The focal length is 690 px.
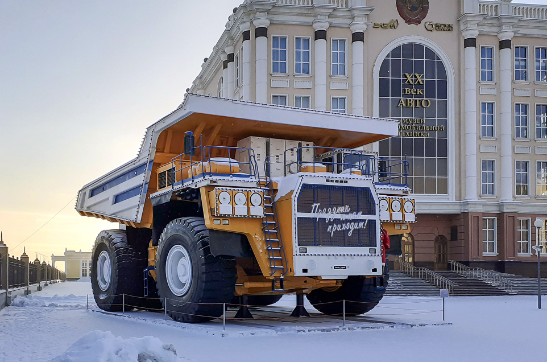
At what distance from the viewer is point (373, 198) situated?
15.2 m

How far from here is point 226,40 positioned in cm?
4704

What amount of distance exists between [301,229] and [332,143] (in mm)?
4470

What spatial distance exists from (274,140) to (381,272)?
4295mm

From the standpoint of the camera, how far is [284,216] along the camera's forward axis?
47.3ft

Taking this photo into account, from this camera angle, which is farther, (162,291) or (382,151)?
(382,151)

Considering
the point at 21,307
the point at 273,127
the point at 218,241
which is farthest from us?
the point at 21,307

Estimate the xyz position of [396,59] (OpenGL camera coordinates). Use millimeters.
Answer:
(8014, 7907, -44779)

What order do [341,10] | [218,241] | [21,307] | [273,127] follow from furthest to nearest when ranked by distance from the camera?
[341,10] → [21,307] → [273,127] → [218,241]

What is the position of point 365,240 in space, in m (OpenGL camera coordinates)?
(2.02, -1.30, -15.07)

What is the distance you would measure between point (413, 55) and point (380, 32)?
2653 millimetres

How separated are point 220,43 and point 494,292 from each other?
25.3m

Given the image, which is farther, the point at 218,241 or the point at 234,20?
the point at 234,20

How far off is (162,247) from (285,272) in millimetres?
3355

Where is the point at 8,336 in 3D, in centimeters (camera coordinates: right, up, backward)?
(-526, -307, -1357)

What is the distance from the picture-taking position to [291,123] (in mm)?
16402

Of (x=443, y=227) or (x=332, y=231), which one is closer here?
(x=332, y=231)

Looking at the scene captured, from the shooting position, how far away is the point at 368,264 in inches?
590

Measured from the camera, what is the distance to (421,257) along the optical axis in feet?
148

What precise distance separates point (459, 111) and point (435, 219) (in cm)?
724

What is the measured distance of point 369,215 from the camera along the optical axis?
596 inches

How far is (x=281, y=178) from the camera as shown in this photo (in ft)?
49.2

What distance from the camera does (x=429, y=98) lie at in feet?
148
